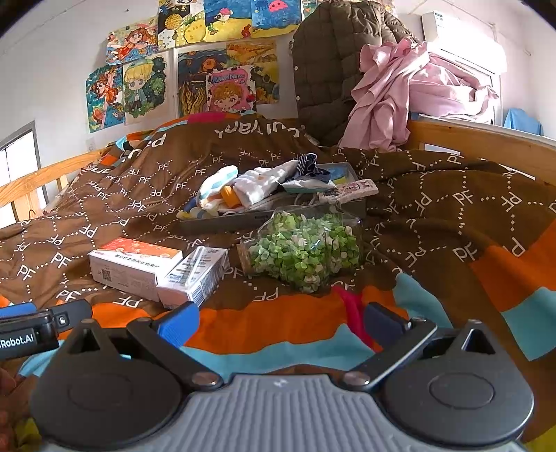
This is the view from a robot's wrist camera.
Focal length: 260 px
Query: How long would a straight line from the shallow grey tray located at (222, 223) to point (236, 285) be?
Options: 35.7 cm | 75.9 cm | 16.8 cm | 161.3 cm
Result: 16.8 cm
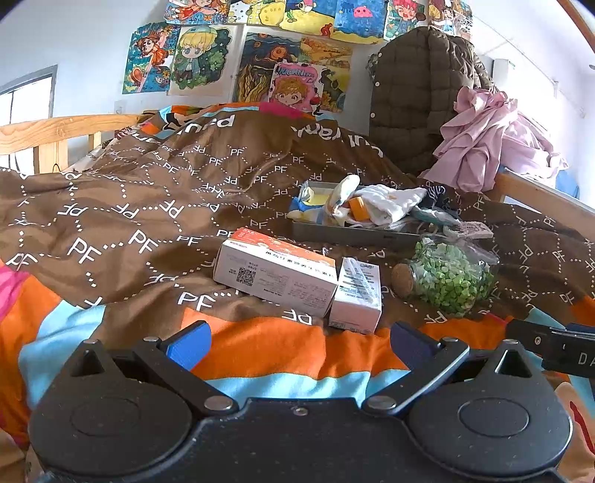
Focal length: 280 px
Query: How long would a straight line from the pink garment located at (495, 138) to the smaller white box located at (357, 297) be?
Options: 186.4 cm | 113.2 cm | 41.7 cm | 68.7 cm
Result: 68.7 cm
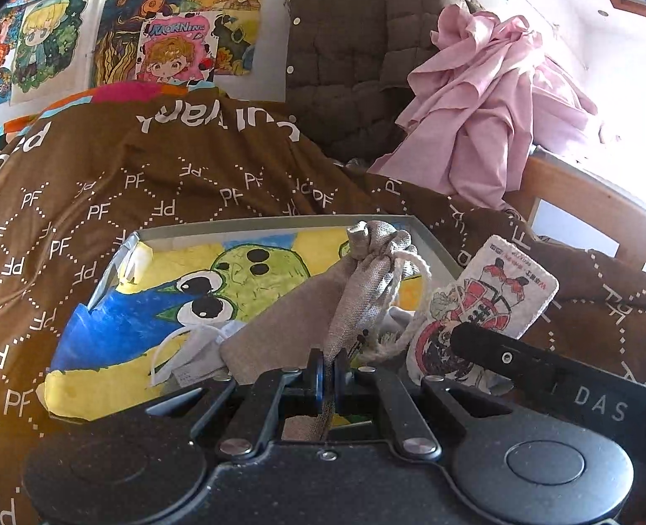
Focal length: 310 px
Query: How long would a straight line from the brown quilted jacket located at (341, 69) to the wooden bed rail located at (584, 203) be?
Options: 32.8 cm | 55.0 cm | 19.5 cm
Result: 55.0 cm
